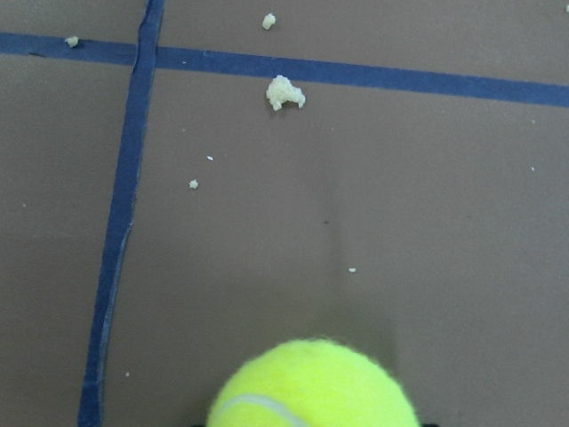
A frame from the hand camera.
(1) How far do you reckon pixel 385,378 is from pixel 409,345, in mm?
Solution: Estimated: 36 millimetres.
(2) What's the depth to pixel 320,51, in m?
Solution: About 0.182 metres.
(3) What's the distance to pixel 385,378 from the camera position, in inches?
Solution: Approximately 5.3 inches.
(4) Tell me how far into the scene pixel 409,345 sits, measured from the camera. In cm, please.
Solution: The camera is 16.6 centimetres from pixel 409,345.
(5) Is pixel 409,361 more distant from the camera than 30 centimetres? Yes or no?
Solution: No
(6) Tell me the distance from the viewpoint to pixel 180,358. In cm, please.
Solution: It's 16.4 centimetres away.
